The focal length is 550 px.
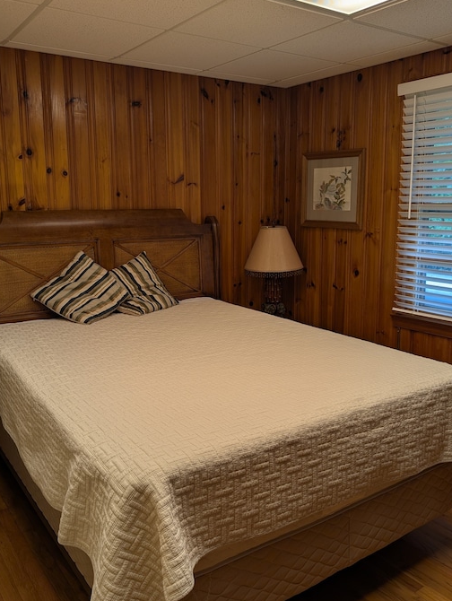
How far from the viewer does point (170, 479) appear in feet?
5.16

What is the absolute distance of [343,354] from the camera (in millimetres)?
2617

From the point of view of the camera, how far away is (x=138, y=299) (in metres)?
3.61

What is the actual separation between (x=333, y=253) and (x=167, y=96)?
169cm

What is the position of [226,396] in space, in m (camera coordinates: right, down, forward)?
(0.00, 0.36, 2.09)

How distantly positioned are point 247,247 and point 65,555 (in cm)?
279

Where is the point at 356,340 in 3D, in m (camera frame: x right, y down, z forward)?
(0.69, 0.21, 2.92)

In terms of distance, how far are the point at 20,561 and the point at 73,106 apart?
265 centimetres

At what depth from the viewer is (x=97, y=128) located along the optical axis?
12.0ft

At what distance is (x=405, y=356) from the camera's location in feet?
8.46

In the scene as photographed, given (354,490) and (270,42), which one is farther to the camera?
(270,42)

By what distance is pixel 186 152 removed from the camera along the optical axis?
4.07 m

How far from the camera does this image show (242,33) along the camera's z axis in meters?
2.95

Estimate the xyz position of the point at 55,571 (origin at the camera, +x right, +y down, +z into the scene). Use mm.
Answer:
(-706, 1121, 2312)

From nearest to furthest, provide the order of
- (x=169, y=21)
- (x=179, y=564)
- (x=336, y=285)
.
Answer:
(x=179, y=564), (x=169, y=21), (x=336, y=285)

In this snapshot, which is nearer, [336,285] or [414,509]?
[414,509]

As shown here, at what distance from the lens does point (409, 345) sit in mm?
3722

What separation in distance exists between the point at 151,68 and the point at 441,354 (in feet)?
8.93

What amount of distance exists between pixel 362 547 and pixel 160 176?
9.15ft

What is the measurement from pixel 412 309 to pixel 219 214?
5.29 feet

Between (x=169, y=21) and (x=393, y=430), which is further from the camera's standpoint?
(x=169, y=21)

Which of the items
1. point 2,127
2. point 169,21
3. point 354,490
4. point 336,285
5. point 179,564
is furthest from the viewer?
point 336,285

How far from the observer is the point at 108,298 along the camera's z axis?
3.47 meters
